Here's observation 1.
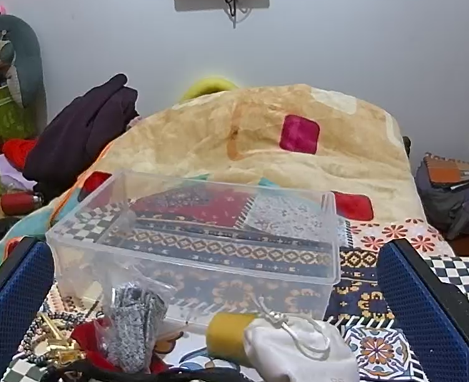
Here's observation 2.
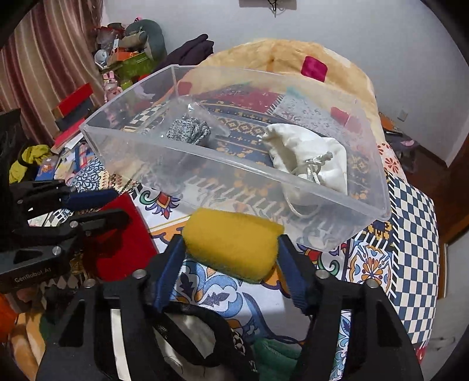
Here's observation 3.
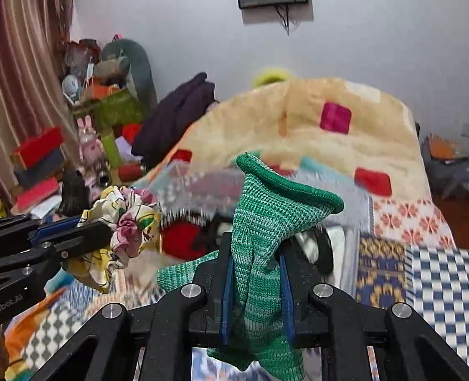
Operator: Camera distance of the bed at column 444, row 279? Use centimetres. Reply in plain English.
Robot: Estimated at 22.6 cm.
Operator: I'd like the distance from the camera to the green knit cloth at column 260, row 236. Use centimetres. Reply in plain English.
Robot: Roughly 10.2 cm.
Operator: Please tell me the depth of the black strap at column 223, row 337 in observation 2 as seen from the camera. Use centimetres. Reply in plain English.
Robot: 6.9 cm, roughly.
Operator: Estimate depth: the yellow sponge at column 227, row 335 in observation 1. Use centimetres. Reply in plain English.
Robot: 29.2 cm.
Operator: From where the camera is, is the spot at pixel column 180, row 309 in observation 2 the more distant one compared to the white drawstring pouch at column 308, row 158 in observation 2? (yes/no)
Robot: no
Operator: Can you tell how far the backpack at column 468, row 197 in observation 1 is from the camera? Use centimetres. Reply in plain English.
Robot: Roughly 129.4 cm from the viewpoint.
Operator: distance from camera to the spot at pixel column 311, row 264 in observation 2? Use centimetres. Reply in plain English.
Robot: Looks like 8.2 cm.
